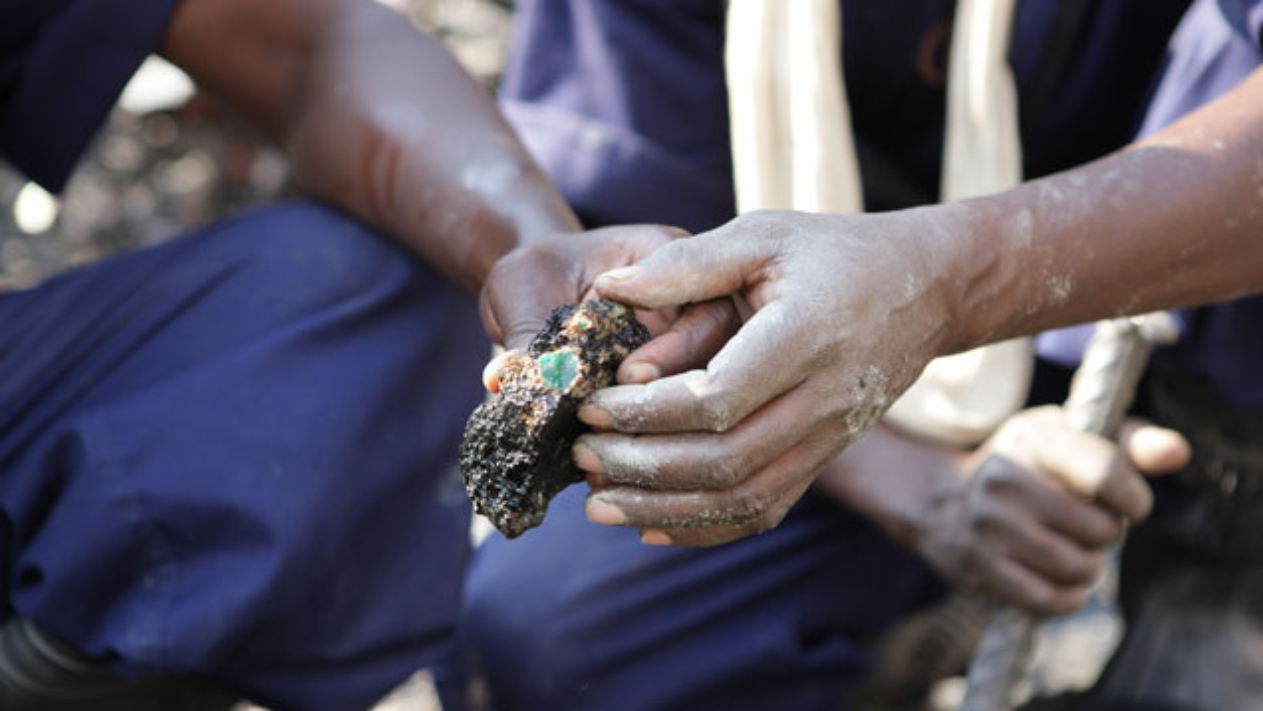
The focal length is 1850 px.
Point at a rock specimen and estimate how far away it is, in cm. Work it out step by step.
Location: (543, 414)
Edge pixels: (483, 515), (606, 300)
Size in the image = sqrt((606 - 483)**2 + (515 - 300)**2) = 248 px
Physical size ~ 9.5 cm
Distance = focal length * physical size / size in the image = 1850 * 9.5 / 248 = 70.9 cm
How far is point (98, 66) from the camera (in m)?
0.891
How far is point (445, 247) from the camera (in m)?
0.880
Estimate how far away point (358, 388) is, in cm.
84.5
